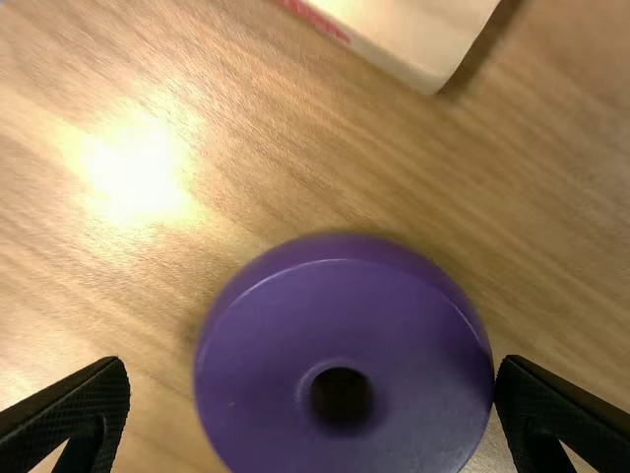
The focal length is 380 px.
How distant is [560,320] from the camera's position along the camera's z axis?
108 mm

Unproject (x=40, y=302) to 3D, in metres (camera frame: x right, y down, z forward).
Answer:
(-0.082, 0.020, 0.116)

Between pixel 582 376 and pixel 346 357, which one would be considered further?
pixel 582 376

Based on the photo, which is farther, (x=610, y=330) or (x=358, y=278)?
(x=610, y=330)

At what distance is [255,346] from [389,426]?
0.04m

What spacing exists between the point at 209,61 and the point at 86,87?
34mm

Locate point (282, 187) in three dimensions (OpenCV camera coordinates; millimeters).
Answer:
(-7, -14, 104)

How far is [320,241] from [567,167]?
0.07 metres

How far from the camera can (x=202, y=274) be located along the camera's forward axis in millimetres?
111

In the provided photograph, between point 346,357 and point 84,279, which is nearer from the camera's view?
point 346,357

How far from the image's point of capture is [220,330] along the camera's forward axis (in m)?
0.09

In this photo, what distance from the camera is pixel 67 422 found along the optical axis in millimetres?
73

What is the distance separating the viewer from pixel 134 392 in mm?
121

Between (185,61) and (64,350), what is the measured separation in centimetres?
9.5

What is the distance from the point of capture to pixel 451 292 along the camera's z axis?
0.09 meters

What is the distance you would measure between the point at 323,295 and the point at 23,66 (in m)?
0.10

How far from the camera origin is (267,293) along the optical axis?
87 millimetres

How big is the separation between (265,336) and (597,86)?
0.337 ft

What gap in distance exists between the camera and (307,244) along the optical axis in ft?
0.31

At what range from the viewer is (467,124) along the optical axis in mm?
98

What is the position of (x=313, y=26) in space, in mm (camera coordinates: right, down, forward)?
(1, -53, 95)
